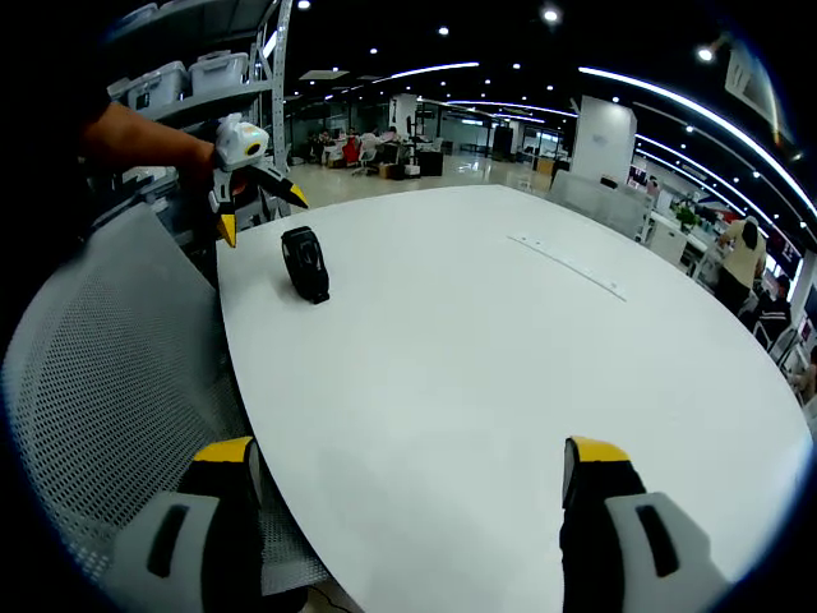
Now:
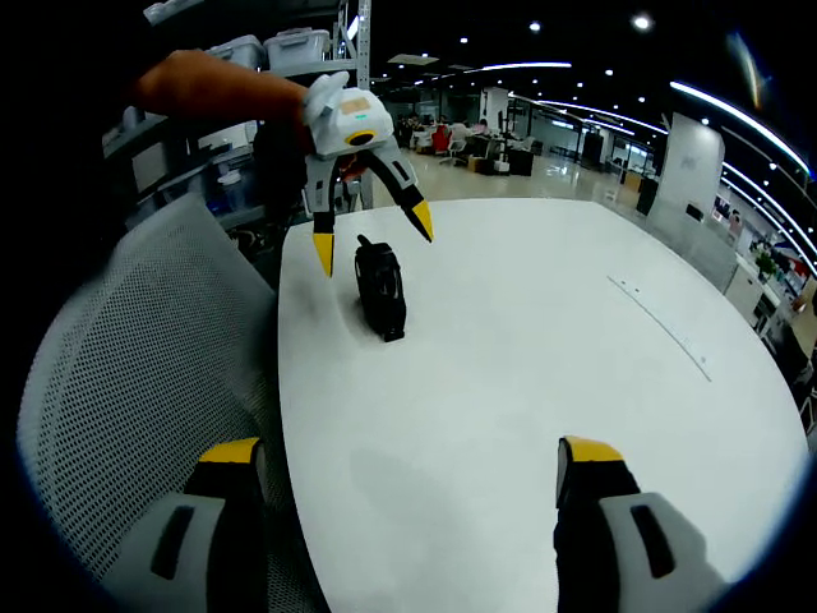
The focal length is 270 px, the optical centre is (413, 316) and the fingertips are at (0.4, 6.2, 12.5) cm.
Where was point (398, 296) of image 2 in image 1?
[321, 266]
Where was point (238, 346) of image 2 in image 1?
[190, 334]
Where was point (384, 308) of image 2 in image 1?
[310, 278]
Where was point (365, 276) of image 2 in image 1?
[292, 255]
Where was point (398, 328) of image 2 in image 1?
[323, 292]
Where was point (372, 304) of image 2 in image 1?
[299, 276]
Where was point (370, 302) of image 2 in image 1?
[298, 274]
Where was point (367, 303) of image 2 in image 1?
[295, 277]
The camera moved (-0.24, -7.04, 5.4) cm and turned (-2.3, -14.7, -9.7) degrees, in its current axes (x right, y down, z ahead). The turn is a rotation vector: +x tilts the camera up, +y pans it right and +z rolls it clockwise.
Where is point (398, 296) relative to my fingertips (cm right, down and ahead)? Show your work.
Match in image 1: (321, 266)
Lens distortion: too large to triangulate
Depth by eye ≈ 29.6 cm
Right of the camera = (x - centre x) × depth / focal length = (398 - 413) × 29.6 / 270 = -1.6 cm
Down from the camera = (y - centre y) × depth / focal length = (296 - 316) × 29.6 / 270 = -2.2 cm
Offset = (right, down, depth) - fingertips = (-1.6, -2.2, 29.6) - (0.4, 6.2, 12.5) = (-2.0, -8.4, 17.1) cm
Between the fingers? no
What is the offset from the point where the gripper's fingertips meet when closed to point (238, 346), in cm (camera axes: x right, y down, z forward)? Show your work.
Match in image 1: (190, 334)
Lens distortion: too large to triangulate
Depth by eye ≈ 25.0 cm
Right of the camera ≈ -19.2 cm
Down from the camera ≈ 3.3 cm
Offset = (right, down, depth) - fingertips = (-19.2, 3.3, 25.0) - (0.4, 6.2, 12.5) = (-19.6, -2.9, 12.5) cm
Between the fingers? no
